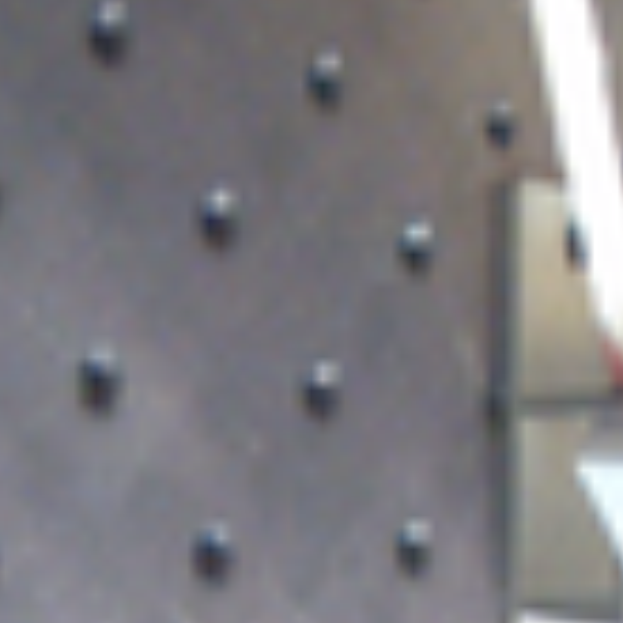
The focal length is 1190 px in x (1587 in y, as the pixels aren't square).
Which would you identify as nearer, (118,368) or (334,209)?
(118,368)

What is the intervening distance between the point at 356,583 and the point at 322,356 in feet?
0.085

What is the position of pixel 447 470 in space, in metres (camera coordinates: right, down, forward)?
(0.021, 0.019, 0.185)

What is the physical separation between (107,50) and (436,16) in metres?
0.054

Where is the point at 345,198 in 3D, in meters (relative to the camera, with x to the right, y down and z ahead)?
(0.005, -0.013, 0.177)

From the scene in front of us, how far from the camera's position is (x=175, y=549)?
15.9 cm

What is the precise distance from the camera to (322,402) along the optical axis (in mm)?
179

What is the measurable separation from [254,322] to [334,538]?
0.088ft

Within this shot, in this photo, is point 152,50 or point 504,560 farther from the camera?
point 504,560

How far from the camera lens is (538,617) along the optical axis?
184 millimetres

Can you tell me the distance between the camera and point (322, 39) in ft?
0.579

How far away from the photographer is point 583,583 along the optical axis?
19.0 centimetres

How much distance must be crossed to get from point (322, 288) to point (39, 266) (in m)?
0.044

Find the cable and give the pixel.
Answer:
(549, 5)

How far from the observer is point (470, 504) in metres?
0.187

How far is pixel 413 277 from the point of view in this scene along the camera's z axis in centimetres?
18.4

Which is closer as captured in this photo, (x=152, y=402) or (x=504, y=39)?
(x=152, y=402)

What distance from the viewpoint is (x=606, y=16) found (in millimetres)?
211
